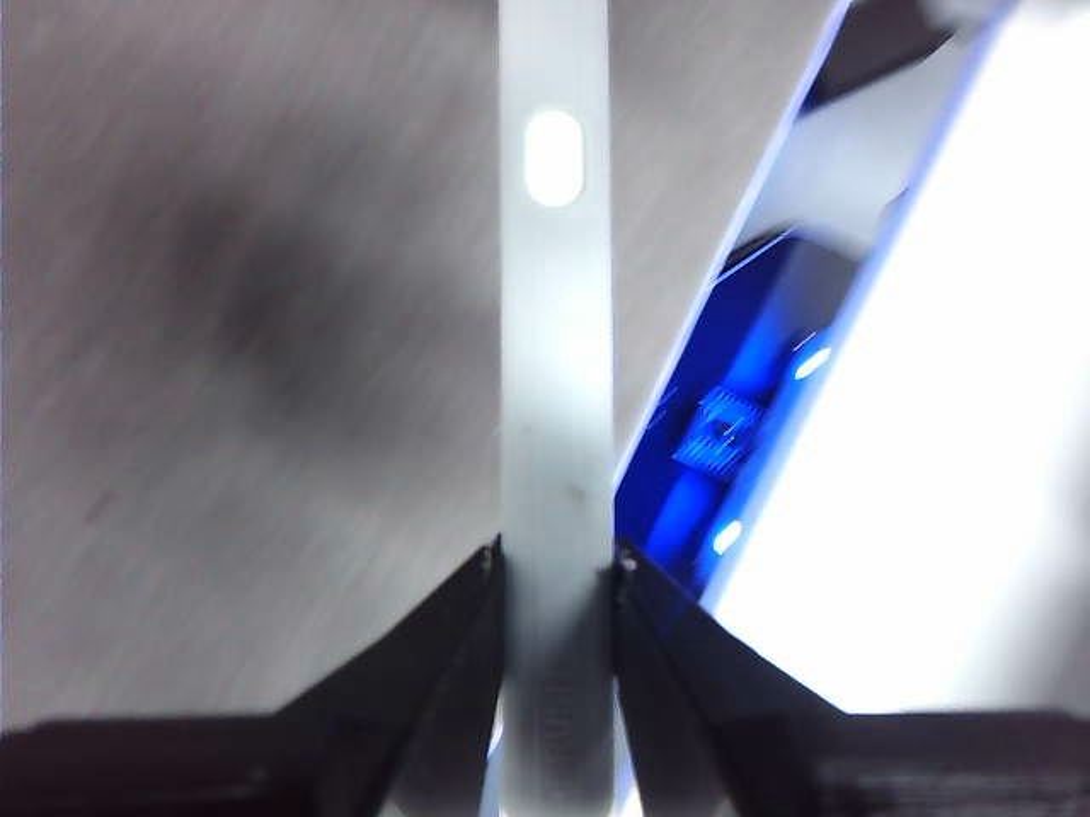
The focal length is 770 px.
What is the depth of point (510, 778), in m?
0.115
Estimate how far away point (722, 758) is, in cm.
7.3
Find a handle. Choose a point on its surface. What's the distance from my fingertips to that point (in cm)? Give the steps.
Where the fingertips would meet: at (557, 565), depth ≈ 13.3 cm
Handle: at (554, 426), depth ≈ 11.7 cm
Ahead = object depth - fingertip depth = 11.7 - 13.3 = -1.6 cm
Right of the fingertips ≈ 0.0 cm
Down from the fingertips ≈ -2.4 cm
Straight-line distance = sqrt(ahead^2 + right^2 + down^2) = sqrt((-1.6)^2 + 0.0^2 + (-2.4)^2) = 2.9 cm
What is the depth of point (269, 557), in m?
0.262
